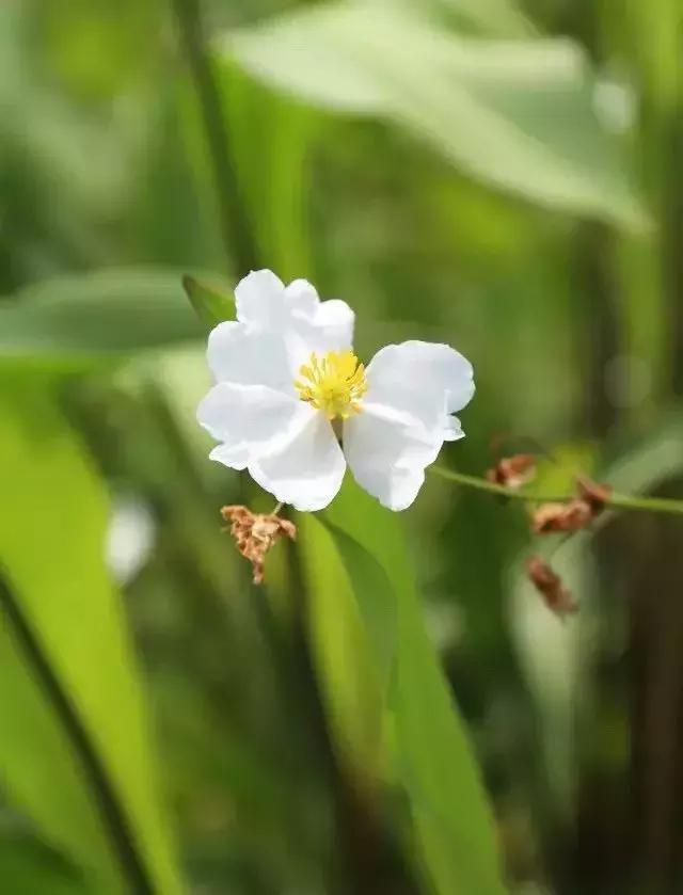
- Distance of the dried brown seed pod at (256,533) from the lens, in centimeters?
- About 21cm
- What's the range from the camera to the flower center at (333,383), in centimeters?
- About 21cm
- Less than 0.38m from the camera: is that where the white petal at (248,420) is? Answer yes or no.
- Yes
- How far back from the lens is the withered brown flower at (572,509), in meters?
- About 0.23m
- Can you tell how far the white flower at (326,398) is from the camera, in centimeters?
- About 21cm
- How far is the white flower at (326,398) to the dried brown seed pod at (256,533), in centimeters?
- About 2cm
